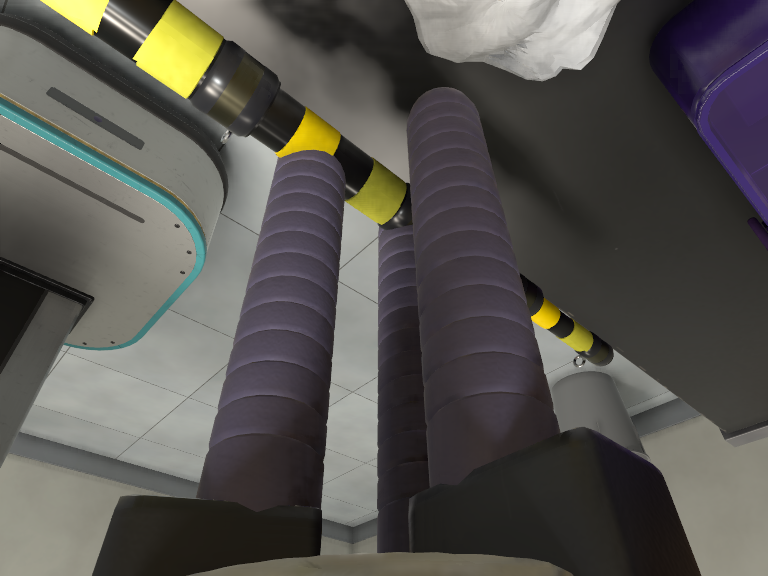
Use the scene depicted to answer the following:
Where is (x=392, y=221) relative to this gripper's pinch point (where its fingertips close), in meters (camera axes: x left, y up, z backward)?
(-0.001, -0.017, 0.005)

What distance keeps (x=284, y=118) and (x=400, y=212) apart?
36 millimetres

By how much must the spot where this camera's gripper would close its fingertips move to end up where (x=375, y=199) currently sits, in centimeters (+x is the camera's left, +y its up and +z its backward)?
(0.3, -1.2, 0.9)

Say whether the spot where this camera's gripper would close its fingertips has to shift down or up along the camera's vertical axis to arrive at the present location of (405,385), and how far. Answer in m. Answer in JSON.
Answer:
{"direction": "down", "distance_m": 0.053}

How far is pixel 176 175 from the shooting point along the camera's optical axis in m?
0.835

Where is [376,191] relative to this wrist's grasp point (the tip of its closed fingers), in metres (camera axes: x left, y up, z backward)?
(0.003, -0.011, 0.010)

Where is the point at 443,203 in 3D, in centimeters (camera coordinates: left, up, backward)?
(-1.0, 1.4, -8.9)

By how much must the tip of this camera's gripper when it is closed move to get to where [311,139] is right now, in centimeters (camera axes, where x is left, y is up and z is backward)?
(1.7, -0.1, 2.0)

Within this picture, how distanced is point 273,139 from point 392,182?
1.21 inches

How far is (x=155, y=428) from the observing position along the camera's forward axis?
6.131 feet

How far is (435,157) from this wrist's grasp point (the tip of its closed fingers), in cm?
4.0

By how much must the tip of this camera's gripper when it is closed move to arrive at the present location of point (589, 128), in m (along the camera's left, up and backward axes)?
(-0.062, 0.015, -0.022)

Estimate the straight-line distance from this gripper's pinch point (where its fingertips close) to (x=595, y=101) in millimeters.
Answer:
66

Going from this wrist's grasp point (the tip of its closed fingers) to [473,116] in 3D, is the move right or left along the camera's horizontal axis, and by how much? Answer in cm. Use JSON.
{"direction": "right", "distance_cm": 1.8}

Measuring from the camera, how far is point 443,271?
0.078m

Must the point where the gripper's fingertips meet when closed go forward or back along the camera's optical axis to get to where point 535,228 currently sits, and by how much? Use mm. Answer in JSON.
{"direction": "forward", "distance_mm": 51}

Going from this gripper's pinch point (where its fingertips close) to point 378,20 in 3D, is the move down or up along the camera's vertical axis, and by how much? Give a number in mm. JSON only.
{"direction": "up", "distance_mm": 36}

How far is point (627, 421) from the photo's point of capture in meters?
1.498

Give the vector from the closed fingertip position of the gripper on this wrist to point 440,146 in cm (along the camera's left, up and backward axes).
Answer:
(-1.0, -0.7, 3.6)
